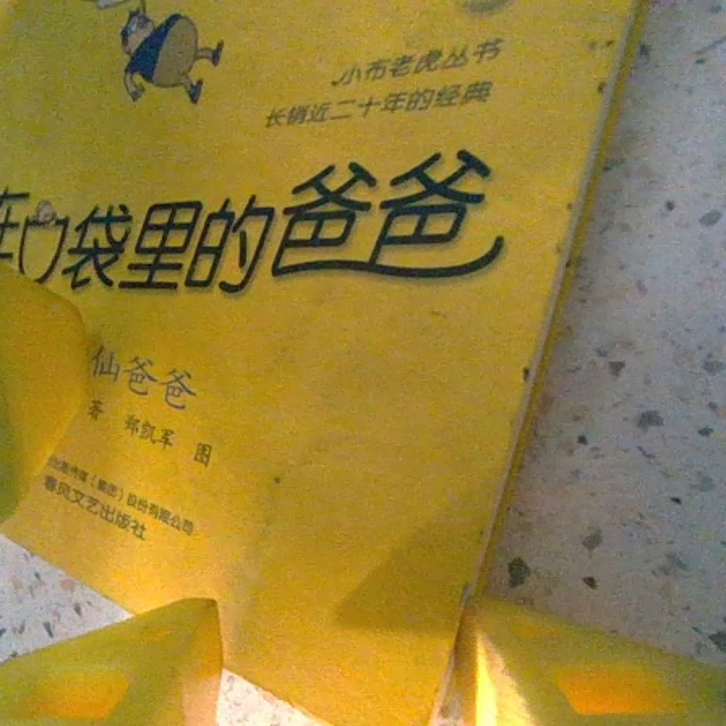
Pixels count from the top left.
Prompt: How far vertically does the yellow cover at (x=300, y=211) sit from the gripper's forward line, in the gripper's own frame?
Response: up by 0.055 metres

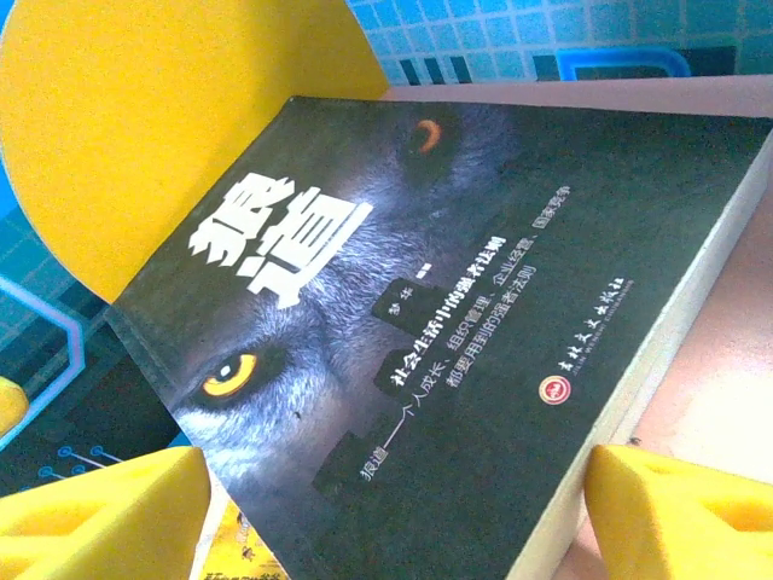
Prompt: How far vertically does the dark wolf-faced book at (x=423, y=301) sit from the gripper's forward line, in the gripper's own frame?
Response: up by 0.014 metres

